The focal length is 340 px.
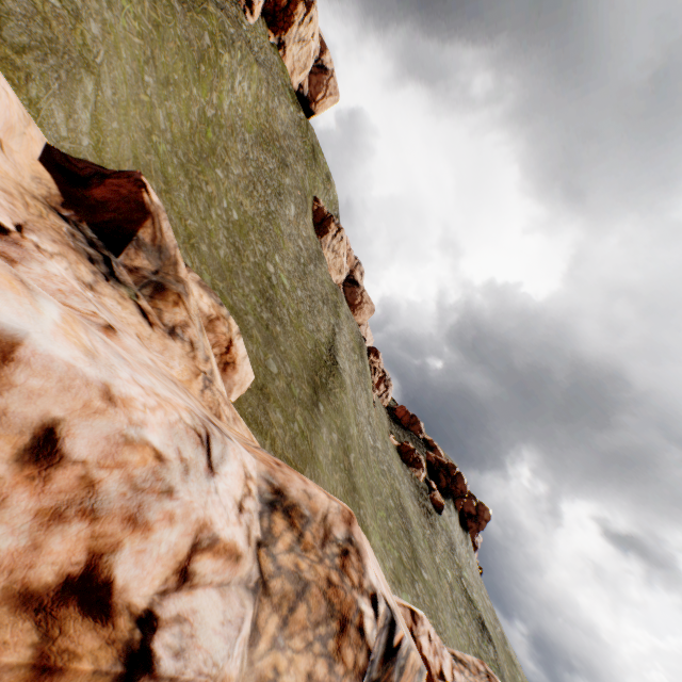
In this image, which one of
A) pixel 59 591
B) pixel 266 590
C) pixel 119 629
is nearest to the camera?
pixel 59 591

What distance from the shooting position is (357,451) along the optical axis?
32812 mm

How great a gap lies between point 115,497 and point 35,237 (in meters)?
7.43

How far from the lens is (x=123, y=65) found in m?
16.5

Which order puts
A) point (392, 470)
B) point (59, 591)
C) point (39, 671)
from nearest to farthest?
point (39, 671) → point (59, 591) → point (392, 470)

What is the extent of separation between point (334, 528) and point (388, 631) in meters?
2.26

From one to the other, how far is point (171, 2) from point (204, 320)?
2500cm

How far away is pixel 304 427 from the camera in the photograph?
23.1 meters

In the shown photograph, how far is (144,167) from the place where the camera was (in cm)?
1802

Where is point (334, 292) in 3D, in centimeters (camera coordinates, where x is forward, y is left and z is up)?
(5591, 114, 795)

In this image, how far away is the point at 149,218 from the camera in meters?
11.9

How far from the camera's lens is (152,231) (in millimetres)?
11953

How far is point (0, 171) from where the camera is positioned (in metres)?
8.46

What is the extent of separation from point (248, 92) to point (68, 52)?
32.2 meters

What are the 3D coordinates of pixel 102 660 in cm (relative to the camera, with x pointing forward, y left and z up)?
(277, 193, -259)

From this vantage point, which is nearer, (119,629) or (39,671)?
(39,671)

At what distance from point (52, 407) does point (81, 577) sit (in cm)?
160

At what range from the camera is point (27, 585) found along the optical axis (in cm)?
268

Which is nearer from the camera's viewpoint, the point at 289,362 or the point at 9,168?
the point at 9,168

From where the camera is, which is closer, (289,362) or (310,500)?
(310,500)

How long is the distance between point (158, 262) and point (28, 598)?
1132 cm

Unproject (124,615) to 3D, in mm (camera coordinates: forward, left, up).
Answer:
(3195, 2032, -2571)

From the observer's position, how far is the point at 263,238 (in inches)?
1358
